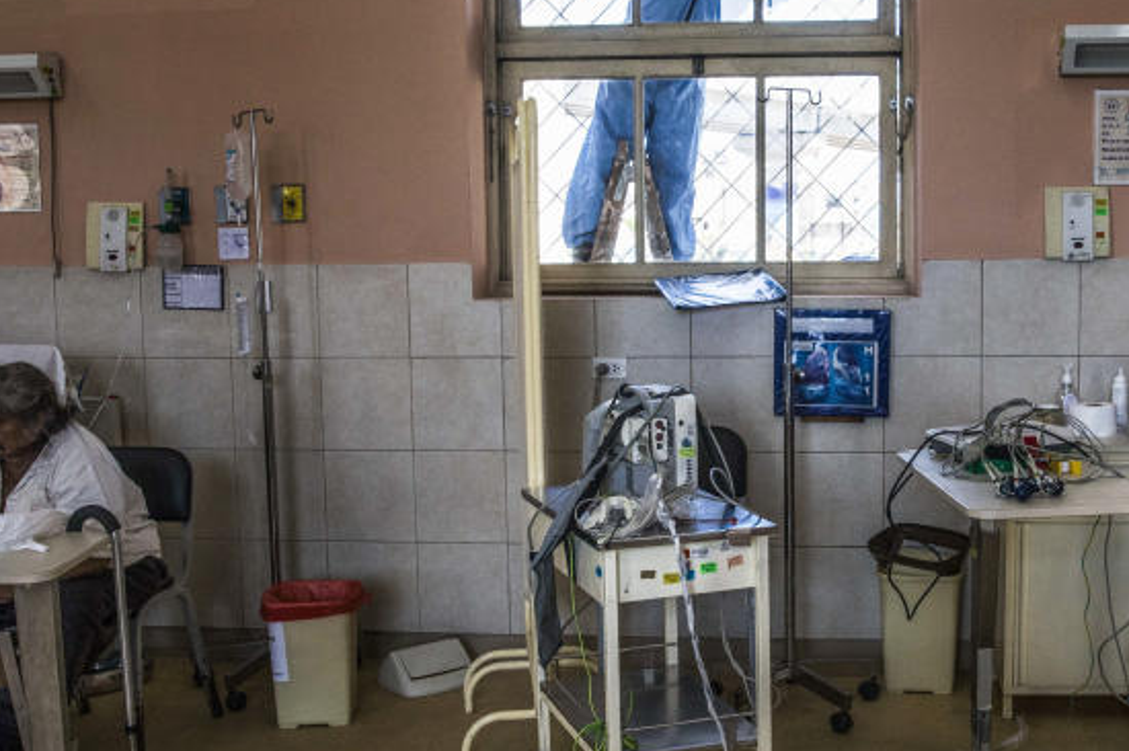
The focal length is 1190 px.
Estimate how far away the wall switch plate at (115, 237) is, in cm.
380.1
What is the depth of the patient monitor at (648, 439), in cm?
264.6
